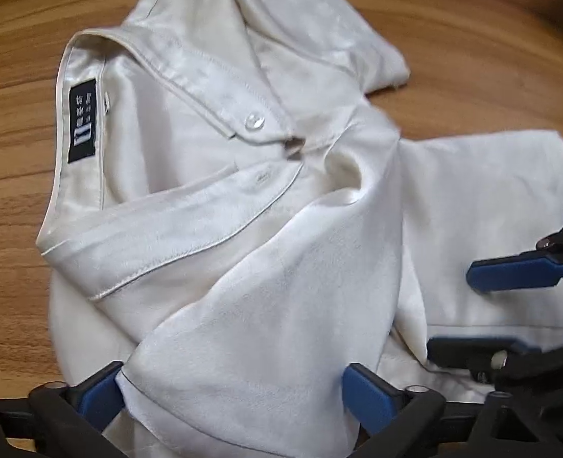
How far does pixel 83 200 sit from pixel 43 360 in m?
0.081

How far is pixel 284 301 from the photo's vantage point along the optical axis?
0.134m

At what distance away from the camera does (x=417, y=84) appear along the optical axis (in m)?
0.232

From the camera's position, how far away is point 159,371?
116 millimetres

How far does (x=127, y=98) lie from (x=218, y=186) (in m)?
0.075

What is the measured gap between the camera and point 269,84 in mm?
210

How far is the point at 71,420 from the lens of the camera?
0.224ft

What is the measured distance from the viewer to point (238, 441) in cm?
12.2

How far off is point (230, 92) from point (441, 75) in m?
0.151

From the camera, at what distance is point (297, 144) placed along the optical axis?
0.196 metres

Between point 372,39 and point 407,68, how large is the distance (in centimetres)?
3.2

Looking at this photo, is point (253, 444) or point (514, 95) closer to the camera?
point (253, 444)

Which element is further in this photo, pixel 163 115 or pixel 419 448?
pixel 163 115

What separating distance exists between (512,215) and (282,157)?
147 millimetres

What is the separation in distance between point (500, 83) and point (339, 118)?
0.528 ft

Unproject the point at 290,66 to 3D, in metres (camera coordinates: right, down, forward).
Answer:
(0.007, -0.098, 0.217)

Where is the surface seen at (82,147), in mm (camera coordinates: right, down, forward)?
(-103, -46, 181)

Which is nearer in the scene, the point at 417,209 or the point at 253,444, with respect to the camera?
the point at 253,444

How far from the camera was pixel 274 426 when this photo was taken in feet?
0.417

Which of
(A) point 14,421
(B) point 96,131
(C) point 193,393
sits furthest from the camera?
(B) point 96,131

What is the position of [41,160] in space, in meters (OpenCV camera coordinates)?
(-0.128, -0.041, 0.177)

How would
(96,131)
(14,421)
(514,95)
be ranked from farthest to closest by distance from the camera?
(514,95) > (96,131) > (14,421)

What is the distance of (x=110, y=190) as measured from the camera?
174mm
